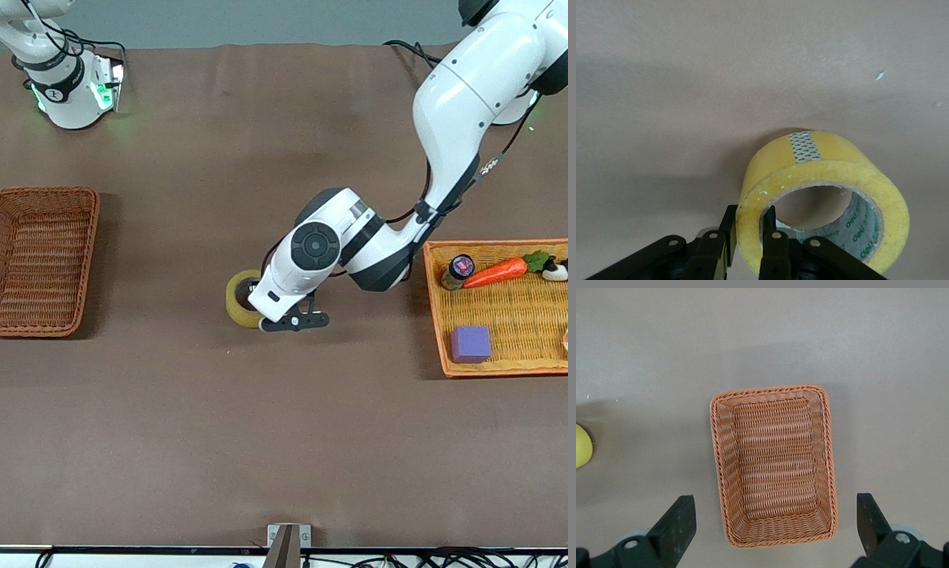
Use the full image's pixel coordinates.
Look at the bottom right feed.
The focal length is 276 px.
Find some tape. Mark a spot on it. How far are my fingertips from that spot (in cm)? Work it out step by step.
Where the fingertips would meet: pixel (776, 498), depth ≈ 16.4 cm
Tape: pixel (577, 445), depth ≈ 57.3 cm
Forward = object depth - fingertip depth = 57.3 - 16.4 = 40.9 cm
Right of the fingertips ≈ -44.9 cm
Down from the fingertips ≈ 3.9 cm
Distance = sqrt(forward^2 + right^2 + down^2) = sqrt(40.9^2 + (-44.9)^2 + 3.9^2) = 60.9 cm
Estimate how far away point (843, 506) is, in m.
0.635
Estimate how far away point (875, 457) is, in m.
0.625
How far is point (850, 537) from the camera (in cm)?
64.2
